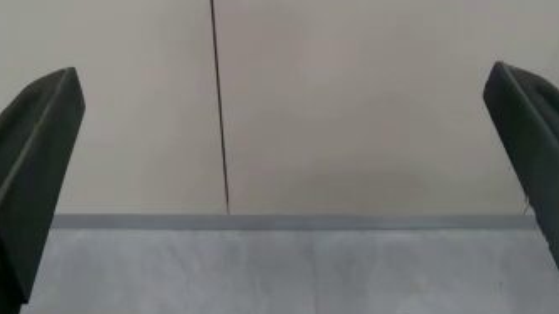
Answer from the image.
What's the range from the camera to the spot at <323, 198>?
That's 745 mm.
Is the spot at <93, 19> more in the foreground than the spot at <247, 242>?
Yes.
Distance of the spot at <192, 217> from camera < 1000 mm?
Yes.
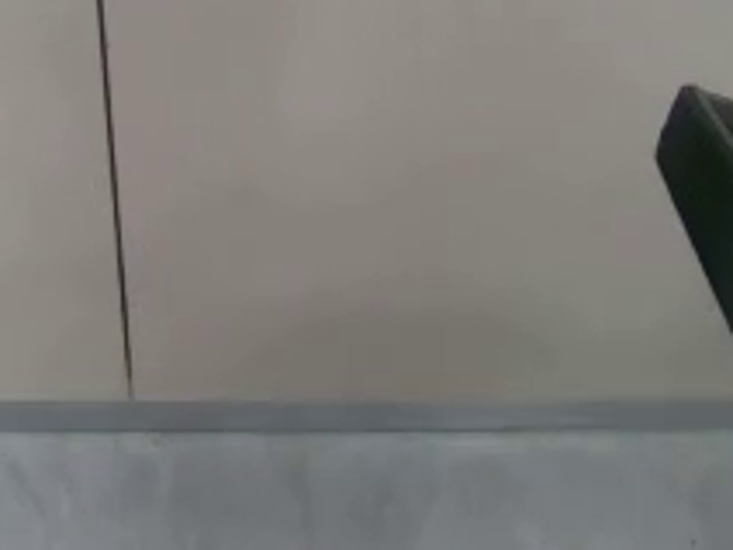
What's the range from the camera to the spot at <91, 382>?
That's 727 mm.
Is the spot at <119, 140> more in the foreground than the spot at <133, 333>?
Yes.
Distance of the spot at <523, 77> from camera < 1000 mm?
Yes.
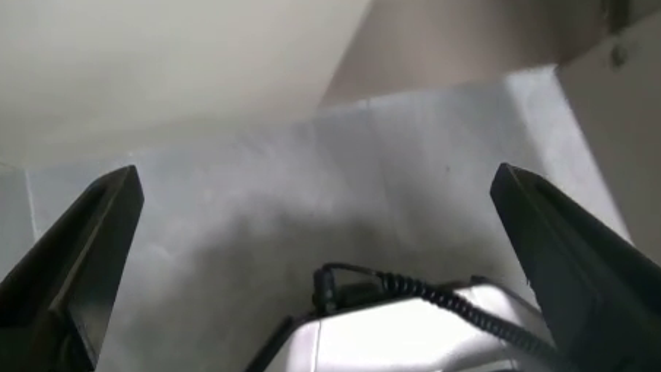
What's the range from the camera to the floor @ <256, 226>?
That's 746 mm.
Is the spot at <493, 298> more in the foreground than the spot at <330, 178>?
Yes.
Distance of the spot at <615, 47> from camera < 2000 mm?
Yes.
